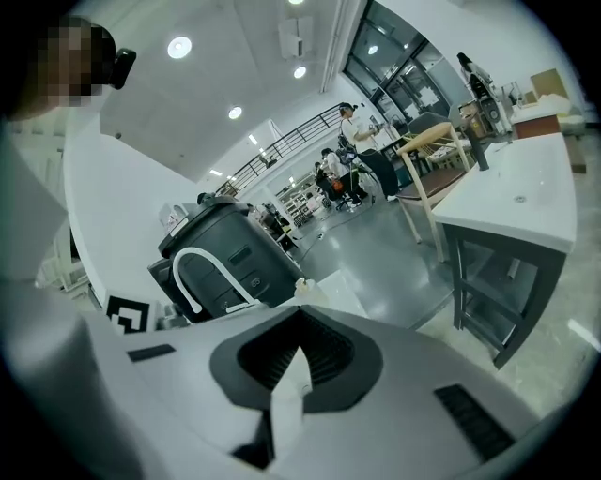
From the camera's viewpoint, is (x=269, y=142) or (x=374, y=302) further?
(x=269, y=142)

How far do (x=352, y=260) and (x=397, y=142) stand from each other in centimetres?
179.7

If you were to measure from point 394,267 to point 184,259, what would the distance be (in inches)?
53.54

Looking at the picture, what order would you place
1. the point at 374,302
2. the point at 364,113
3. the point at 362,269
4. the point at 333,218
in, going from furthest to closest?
the point at 364,113, the point at 333,218, the point at 362,269, the point at 374,302

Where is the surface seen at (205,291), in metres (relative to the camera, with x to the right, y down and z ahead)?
(-0.532, 0.310, 0.678)

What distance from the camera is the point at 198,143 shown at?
13.902ft

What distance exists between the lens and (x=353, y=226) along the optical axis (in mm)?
2149

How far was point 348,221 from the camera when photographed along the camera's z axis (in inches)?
96.88

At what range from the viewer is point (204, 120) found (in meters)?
3.588

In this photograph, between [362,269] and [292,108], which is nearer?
[362,269]

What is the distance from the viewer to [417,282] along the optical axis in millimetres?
684

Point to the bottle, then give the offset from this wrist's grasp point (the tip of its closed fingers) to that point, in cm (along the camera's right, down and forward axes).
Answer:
(304, 285), offset (1.9, 7.6, 24.8)

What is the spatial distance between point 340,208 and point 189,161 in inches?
246.92

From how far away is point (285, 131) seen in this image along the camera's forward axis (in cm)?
503.1

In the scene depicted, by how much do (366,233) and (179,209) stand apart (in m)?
2.614

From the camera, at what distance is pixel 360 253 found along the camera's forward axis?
55.43 inches

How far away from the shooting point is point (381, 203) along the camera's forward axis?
2138 millimetres

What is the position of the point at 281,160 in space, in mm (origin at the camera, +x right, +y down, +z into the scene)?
(-749, -2968, 5180)
